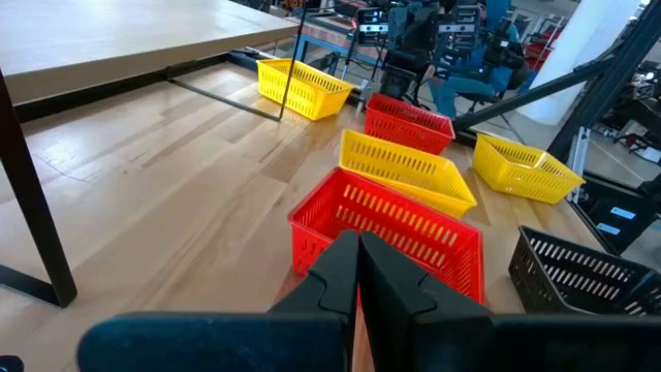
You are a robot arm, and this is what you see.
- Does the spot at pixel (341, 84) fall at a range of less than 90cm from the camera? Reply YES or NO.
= YES
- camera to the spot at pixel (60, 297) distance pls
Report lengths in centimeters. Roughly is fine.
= 20
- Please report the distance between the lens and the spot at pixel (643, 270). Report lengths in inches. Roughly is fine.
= 14
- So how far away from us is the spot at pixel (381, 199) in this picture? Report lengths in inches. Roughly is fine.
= 13
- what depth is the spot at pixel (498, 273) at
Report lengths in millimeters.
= 362
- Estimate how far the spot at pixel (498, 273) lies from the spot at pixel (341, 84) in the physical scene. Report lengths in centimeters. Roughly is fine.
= 43
